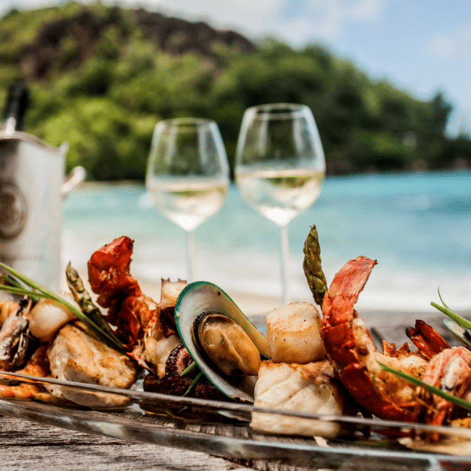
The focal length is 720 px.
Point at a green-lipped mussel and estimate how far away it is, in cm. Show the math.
Position in the image: (220, 339)
Edges: (188, 285), (252, 402)
Apparent size = √((252 − 188)² + (402 − 285)²) = 133 px
Actual size ≈ 8.9 cm
Depth = focal length × actual size / apparent size = 720 × 8.9 / 133 = 48.2 cm
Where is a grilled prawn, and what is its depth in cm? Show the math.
Position in the image: (364, 351)
Edges: (333, 278), (407, 421)
Apparent size = √((407 − 333)² + (421 − 278)²) = 161 px
Actual size ≈ 9.7 cm
Depth = focal length × actual size / apparent size = 720 × 9.7 / 161 = 43.4 cm
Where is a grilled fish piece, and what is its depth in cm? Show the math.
Position in the image: (298, 398)
Edges: (255, 395), (348, 401)
Apparent size = √((348 − 255)² + (401 − 395)²) = 93 px
Actual size ≈ 5.7 cm
Depth = focal length × actual size / apparent size = 720 × 5.7 / 93 = 44.1 cm
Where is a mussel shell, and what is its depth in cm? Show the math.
Position in the image: (227, 307)
Edges: (192, 283), (248, 402)
Apparent size = √((248 − 192)² + (402 − 283)²) = 132 px
Actual size ≈ 9.0 cm
Depth = focal length × actual size / apparent size = 720 × 9.0 / 132 = 49.1 cm
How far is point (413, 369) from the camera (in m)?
0.46
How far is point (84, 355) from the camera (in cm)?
50.6
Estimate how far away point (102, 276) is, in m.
0.56
